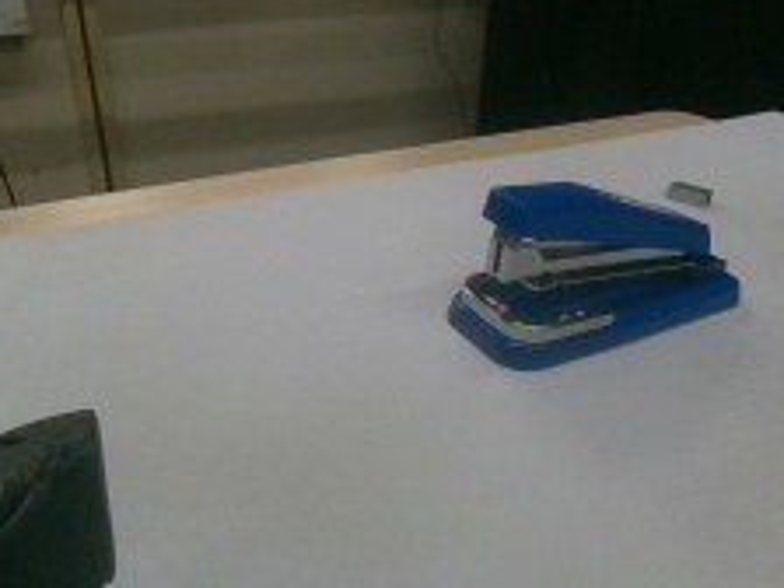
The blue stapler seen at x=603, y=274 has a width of 6.9 cm.
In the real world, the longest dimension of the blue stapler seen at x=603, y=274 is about 10.9 cm.
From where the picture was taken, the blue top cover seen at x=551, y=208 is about 28.6 cm away.
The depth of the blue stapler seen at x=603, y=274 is 31.3 cm.
